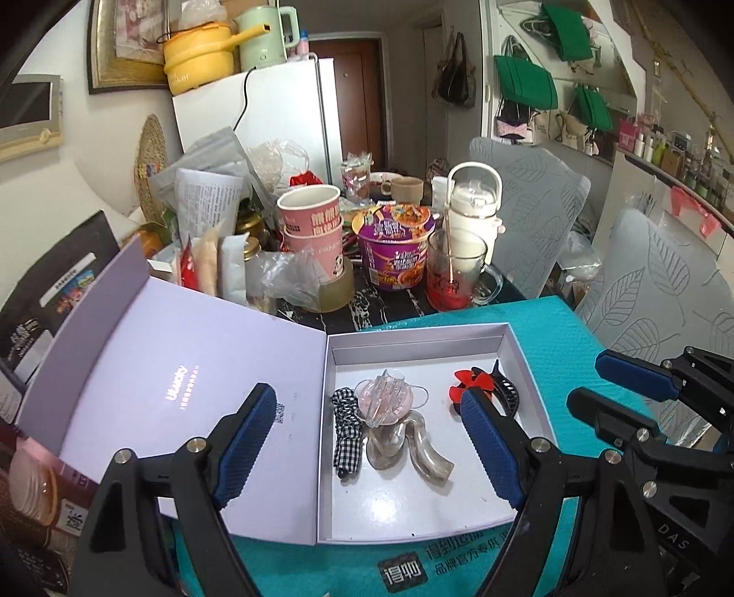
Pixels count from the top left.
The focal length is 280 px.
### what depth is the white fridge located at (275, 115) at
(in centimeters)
66

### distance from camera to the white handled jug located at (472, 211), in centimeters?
41

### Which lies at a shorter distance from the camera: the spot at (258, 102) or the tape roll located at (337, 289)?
tape roll located at (337, 289)

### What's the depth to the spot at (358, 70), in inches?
103

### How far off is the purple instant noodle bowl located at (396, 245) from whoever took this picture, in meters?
0.40

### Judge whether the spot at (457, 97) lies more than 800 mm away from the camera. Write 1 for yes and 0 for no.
1

